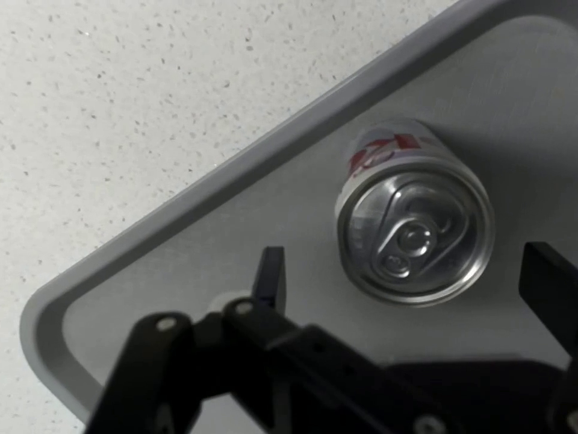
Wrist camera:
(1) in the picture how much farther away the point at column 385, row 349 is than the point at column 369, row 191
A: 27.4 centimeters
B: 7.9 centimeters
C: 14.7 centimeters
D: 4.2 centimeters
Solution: C: 14.7 centimeters
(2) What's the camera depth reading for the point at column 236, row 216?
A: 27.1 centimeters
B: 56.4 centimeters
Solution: A: 27.1 centimeters
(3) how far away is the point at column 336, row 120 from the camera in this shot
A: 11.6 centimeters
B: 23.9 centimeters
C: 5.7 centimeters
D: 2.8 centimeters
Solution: B: 23.9 centimeters
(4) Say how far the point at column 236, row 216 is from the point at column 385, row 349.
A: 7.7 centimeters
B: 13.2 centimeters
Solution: B: 13.2 centimeters
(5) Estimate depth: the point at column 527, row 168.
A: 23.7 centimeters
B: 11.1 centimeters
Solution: A: 23.7 centimeters
